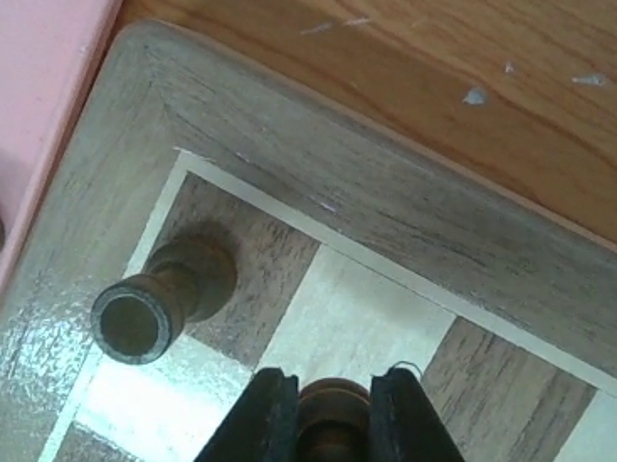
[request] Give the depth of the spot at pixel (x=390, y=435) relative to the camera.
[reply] 7.2 cm from the camera.
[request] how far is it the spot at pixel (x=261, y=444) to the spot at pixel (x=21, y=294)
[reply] I'd say 9.3 cm.
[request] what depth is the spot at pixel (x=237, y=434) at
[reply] It's about 7.1 cm away.
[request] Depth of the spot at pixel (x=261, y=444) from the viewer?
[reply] It's about 6.9 cm away.
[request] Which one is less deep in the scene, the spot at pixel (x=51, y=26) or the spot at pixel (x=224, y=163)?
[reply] The spot at pixel (x=224, y=163) is the nearer one.
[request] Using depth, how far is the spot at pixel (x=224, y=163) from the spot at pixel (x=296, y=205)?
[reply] Approximately 1.6 cm.
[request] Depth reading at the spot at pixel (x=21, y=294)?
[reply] 14.3 cm.
